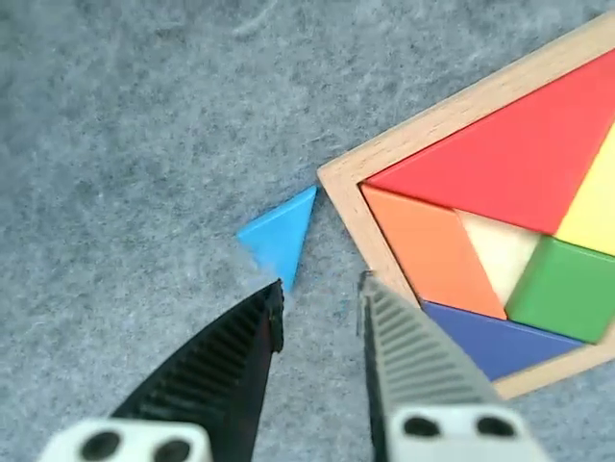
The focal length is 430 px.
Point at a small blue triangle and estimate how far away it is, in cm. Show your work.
Location: (281, 236)
Edges: (248, 224), (303, 239)
Size in the image = sqrt((303 - 248)**2 + (239 - 224)**2) = 57 px
Actual size ~ 2.2 cm
Depth = focal length * actual size / size in the image = 430 * 2.2 / 57 = 16.6 cm
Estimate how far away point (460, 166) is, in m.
0.145
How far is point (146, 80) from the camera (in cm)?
14.8
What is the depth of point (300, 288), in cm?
17.5
